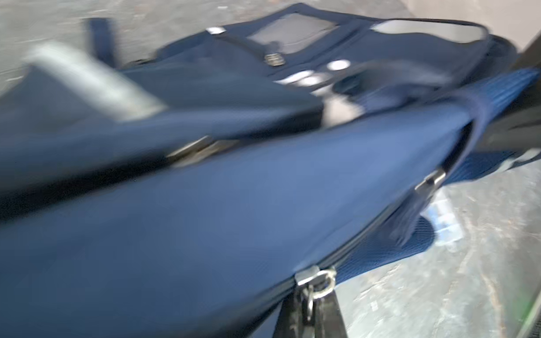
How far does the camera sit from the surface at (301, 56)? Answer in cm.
34.1 cm
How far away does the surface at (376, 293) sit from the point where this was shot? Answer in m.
0.311 m
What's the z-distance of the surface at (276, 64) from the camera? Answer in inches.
13.2 in
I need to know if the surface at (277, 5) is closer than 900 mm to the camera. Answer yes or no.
Yes
